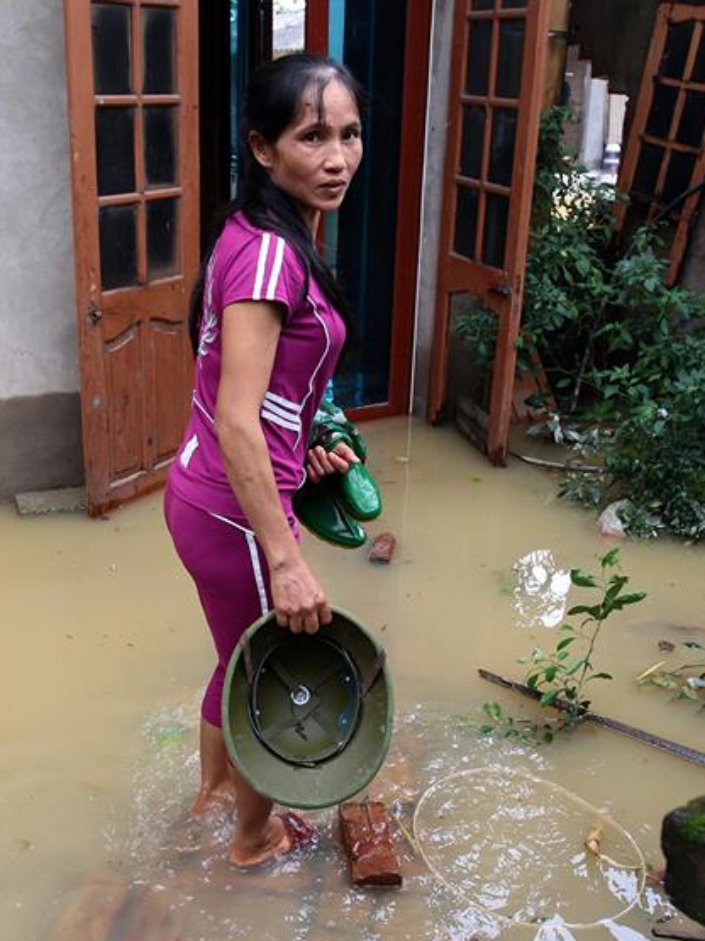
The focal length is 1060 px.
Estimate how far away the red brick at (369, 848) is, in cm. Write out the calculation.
Edges: (363, 800), (374, 887)
Physical span ≈ 22.5 cm
Span in the image = sqrt((374 - 363)^2 + (887 - 800)^2) = 88 px
Distance = focal length * physical span / span in the image = 1060 * 22.5 / 88 = 271.0 cm
